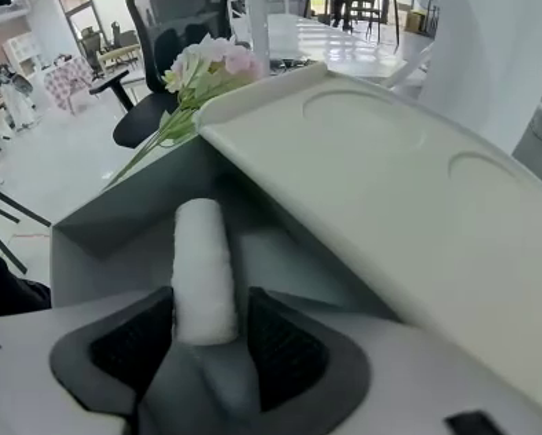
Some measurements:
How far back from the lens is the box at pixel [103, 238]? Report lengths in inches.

4.7 inches

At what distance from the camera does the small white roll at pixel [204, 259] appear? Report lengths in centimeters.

11.1 centimeters

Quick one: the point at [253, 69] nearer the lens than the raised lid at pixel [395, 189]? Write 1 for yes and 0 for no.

0

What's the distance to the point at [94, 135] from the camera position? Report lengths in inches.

61.6 inches

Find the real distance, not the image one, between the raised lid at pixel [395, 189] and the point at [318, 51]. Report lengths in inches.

31.5 inches

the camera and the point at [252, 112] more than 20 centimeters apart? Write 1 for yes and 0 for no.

0

